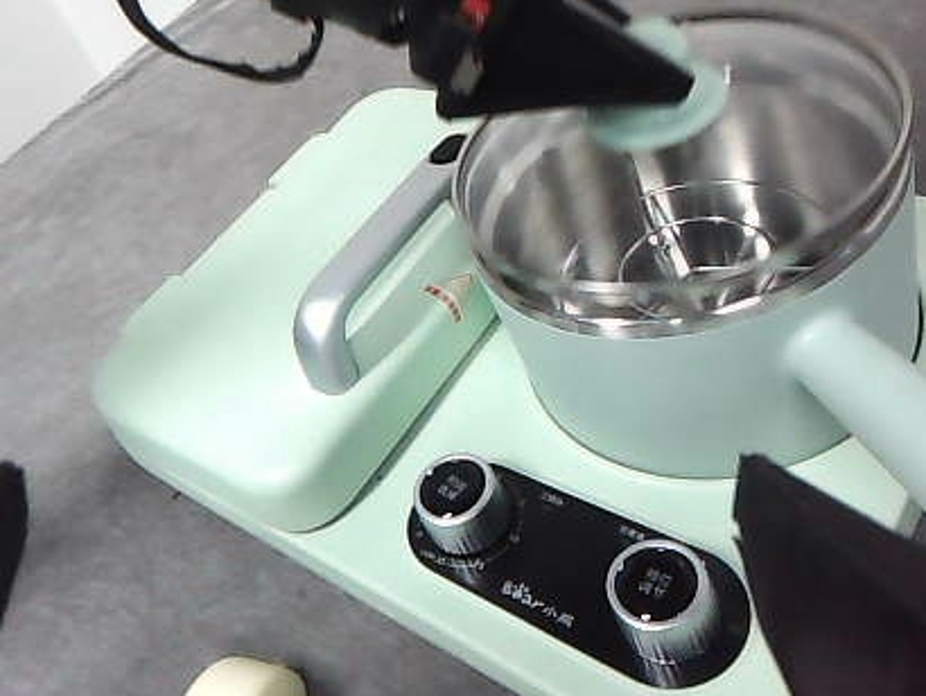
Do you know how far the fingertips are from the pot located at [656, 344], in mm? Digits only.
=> 218
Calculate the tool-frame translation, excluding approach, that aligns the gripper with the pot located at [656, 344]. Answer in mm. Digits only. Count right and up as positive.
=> [87, -74]
